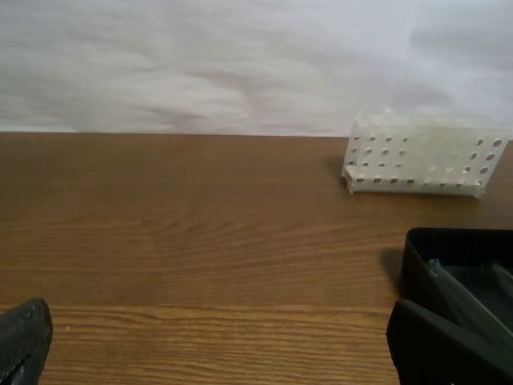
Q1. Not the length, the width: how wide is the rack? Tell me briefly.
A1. Around 0.102 metres, I'd say.

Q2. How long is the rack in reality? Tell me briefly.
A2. around 0.190 metres

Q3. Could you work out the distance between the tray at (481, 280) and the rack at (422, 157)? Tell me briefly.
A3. Just about 0.175 metres.

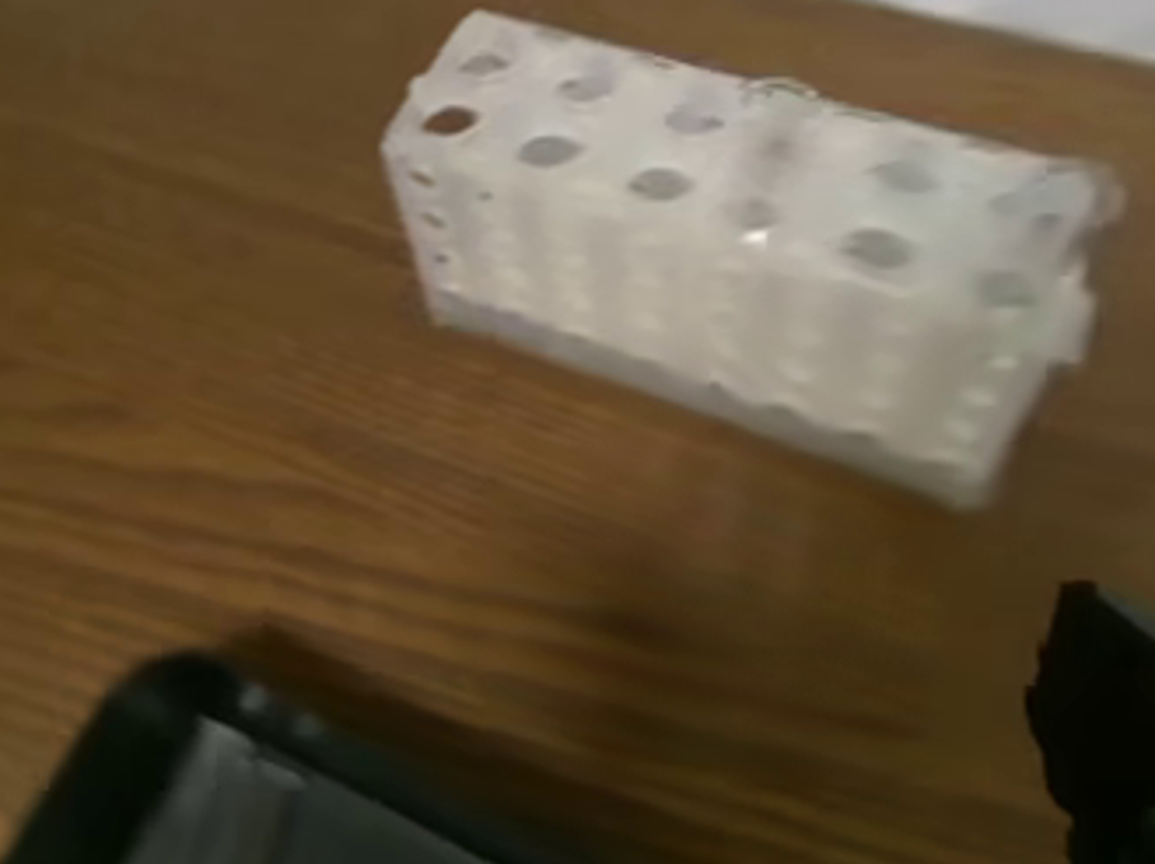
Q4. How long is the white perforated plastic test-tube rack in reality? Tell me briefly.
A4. around 0.221 metres

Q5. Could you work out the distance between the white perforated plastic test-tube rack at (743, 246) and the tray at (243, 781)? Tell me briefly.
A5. Just about 0.193 metres.

